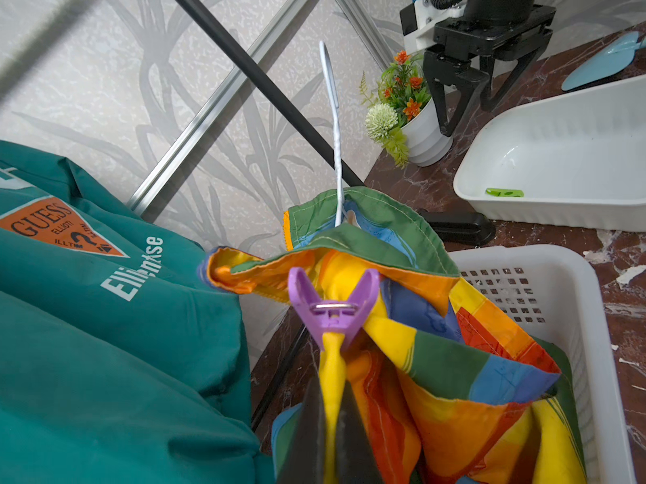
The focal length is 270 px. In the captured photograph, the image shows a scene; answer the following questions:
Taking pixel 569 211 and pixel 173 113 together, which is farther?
pixel 173 113

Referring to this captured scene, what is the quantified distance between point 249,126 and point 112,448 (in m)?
0.619

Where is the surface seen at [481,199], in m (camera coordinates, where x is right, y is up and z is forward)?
(0.213, 0.053, 0.355)

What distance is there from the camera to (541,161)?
1.273 feet

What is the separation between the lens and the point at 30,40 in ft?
1.509

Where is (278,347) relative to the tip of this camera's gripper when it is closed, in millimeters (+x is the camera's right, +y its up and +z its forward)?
(-106, -178, 539)

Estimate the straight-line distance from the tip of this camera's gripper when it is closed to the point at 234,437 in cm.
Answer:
10.5

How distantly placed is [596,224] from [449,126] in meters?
0.190

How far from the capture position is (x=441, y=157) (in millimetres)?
561

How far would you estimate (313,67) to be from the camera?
688mm

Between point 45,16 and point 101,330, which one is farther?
point 45,16

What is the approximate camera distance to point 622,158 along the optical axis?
31.3 cm

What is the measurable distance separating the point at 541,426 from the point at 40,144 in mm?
762

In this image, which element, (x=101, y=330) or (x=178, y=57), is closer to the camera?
(x=101, y=330)

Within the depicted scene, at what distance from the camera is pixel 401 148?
1.602 ft

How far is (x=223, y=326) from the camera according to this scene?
0.969ft

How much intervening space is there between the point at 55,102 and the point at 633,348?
2.736 ft

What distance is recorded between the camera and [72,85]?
0.490 m

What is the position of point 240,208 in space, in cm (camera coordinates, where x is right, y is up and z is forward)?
(-19.1, 7.4, 64.9)

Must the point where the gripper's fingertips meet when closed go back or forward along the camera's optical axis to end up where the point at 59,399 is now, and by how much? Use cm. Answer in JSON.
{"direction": "forward", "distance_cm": 3.3}

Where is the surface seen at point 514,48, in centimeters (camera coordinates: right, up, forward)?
(17.9, 17.0, 24.4)

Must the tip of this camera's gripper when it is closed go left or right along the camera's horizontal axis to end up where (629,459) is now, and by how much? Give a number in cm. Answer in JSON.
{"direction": "right", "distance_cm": 16.6}

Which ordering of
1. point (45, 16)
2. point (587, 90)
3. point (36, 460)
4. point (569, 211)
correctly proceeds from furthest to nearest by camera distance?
point (45, 16), point (587, 90), point (569, 211), point (36, 460)

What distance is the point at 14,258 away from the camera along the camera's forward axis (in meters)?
0.207

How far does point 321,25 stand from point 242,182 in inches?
16.63

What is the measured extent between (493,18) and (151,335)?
0.404 m

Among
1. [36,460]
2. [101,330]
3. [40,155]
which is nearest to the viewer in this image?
[36,460]
